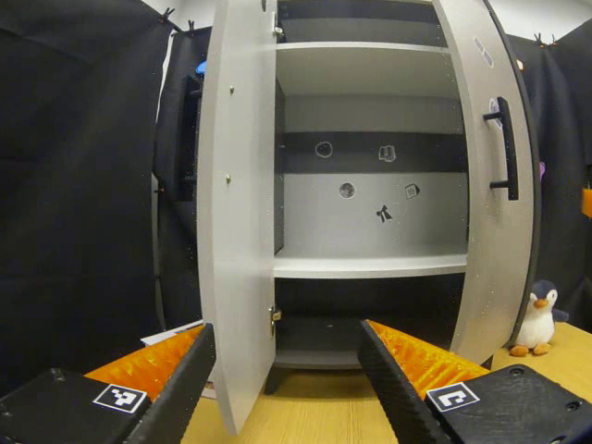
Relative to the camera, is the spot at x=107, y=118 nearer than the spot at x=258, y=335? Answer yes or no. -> no
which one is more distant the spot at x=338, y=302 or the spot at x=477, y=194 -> the spot at x=338, y=302
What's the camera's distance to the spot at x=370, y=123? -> 0.692 meters
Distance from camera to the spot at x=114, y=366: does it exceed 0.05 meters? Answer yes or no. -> yes
